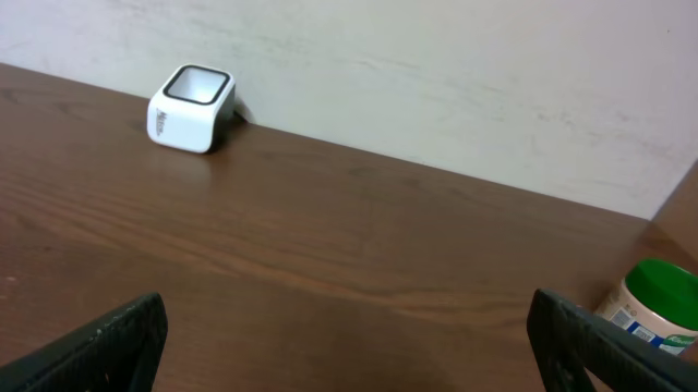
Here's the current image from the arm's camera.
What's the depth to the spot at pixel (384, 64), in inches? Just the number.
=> 21.4
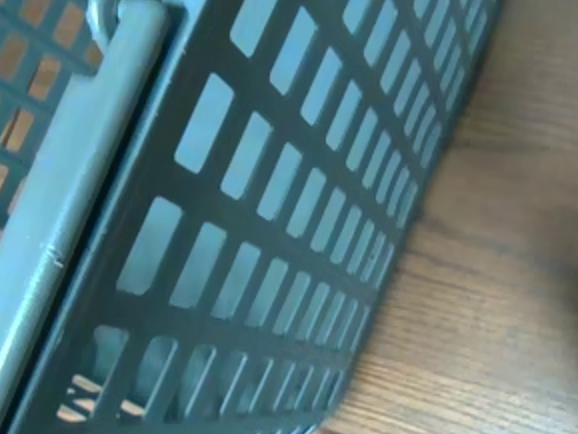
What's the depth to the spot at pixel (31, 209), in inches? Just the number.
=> 5.0
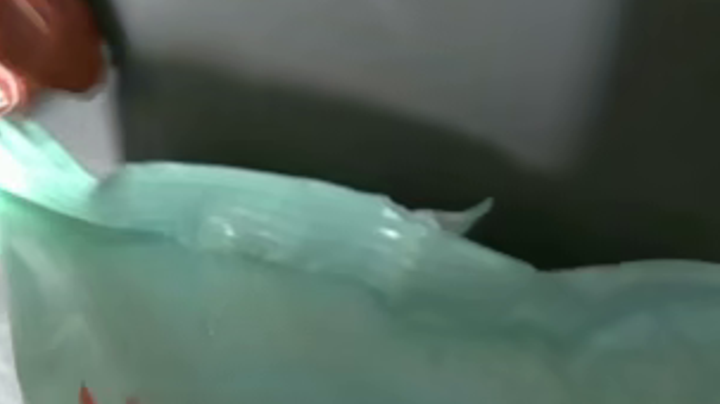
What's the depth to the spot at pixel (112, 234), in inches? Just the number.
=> 3.2
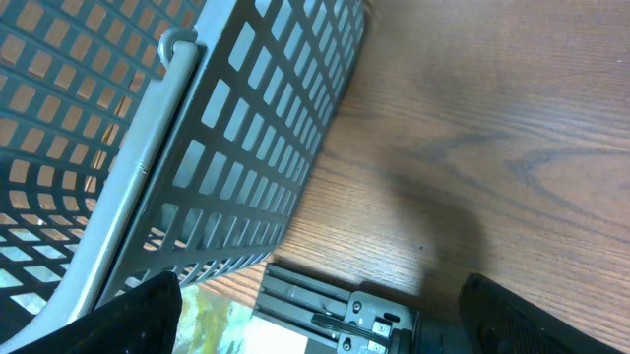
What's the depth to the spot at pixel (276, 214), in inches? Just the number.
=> 12.3
